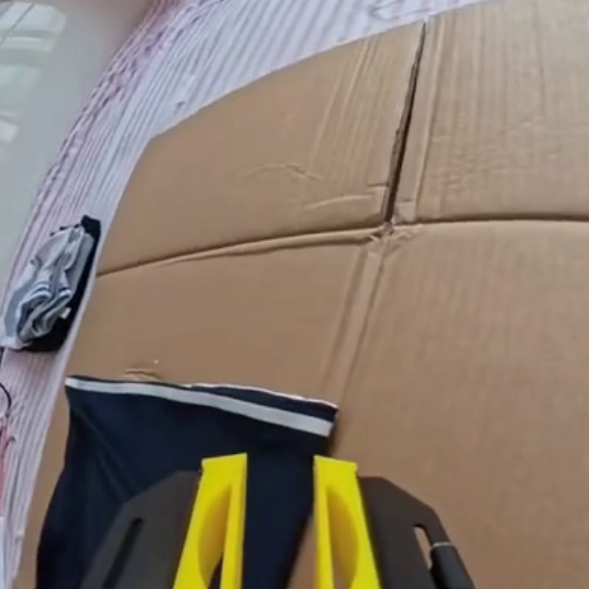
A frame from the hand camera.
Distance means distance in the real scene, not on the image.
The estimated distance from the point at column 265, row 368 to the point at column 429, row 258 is 178 mm.
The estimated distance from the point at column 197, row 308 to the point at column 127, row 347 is 163 mm.
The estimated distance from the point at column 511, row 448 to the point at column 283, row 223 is 335 mm.
